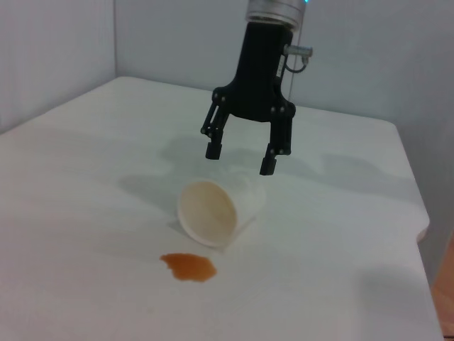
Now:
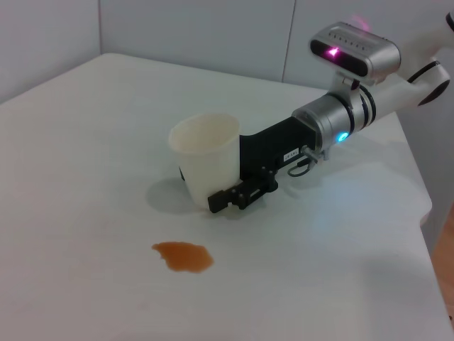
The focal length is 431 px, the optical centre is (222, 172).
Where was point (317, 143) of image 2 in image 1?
moved
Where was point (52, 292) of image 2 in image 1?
[67, 297]
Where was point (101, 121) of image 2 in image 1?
[115, 141]
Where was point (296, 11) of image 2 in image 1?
[301, 36]
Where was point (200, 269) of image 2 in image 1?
[203, 279]
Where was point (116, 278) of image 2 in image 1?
[126, 286]
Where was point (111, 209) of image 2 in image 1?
[122, 222]
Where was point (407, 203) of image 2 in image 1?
[405, 220]
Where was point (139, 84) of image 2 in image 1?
[151, 106]
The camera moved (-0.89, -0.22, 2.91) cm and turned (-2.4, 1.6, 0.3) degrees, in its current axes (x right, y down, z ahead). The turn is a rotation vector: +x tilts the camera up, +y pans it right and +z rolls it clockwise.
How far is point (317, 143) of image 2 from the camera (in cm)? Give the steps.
Match in image 1: it moved, so can't triangulate
Depth by eye ~ 46.4 cm
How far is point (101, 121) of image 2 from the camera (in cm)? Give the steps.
Match in image 1: (115, 141)
Lens distortion: small
With the camera's turn undone = (115, 141) rotated by (2.4, -1.6, -0.3) degrees = (101, 123)
Disparity in y = 123 - 121 = 2 px, too small to triangulate
Depth by eye ~ 60.1 cm
